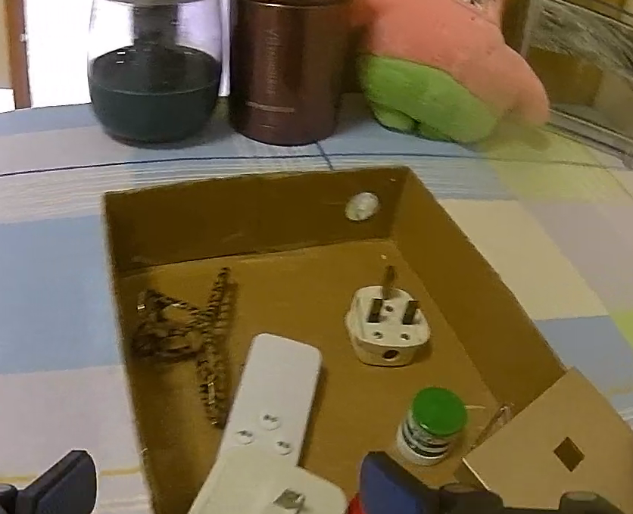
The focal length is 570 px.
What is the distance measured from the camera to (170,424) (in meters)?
0.28

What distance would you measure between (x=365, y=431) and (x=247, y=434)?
0.07 m

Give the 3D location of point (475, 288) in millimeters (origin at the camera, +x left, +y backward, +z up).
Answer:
(-99, -342, -18)

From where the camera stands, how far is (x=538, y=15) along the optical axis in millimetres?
592

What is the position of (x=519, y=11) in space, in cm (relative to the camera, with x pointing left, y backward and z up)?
(-24.8, -59.9, 29.3)

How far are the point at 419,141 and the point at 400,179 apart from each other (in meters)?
0.18

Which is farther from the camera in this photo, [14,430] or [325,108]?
[325,108]

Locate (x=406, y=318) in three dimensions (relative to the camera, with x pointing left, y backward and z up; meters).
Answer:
(-0.054, -0.337, -0.036)

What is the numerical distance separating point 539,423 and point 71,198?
14.75 inches

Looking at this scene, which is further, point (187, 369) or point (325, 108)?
point (325, 108)

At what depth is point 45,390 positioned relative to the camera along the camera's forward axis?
28.4cm

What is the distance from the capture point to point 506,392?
12.58 inches

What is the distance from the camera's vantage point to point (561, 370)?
0.28m

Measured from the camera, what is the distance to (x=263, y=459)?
0.23 m

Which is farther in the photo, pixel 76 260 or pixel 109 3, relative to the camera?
pixel 109 3

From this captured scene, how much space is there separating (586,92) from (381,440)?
52.9cm

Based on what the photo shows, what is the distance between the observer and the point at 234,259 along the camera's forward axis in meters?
0.39

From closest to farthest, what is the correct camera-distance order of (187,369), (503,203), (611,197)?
(187,369), (503,203), (611,197)

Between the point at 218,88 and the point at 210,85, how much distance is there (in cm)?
1.6

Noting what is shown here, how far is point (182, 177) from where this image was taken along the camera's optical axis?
46.6 cm

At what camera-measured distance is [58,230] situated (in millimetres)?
389

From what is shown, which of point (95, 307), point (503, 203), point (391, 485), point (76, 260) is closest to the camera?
point (391, 485)

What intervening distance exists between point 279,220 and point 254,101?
0.17m
